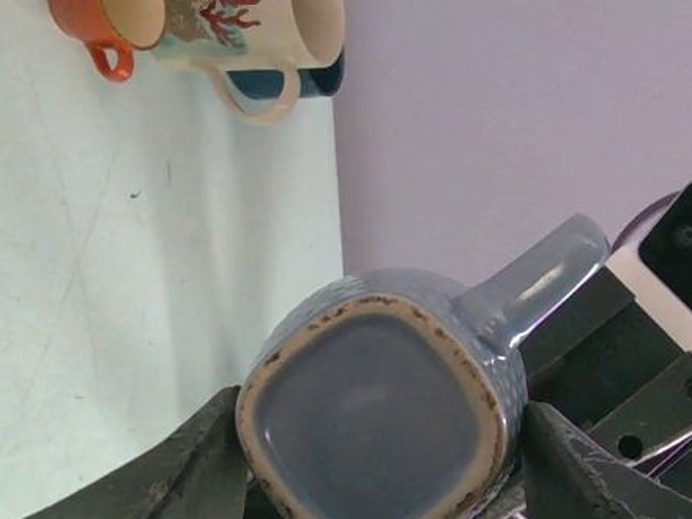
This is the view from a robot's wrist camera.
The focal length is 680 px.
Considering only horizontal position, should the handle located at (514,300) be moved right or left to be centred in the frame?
left

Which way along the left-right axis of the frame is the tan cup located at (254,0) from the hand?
left

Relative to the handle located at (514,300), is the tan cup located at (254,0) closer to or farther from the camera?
farther

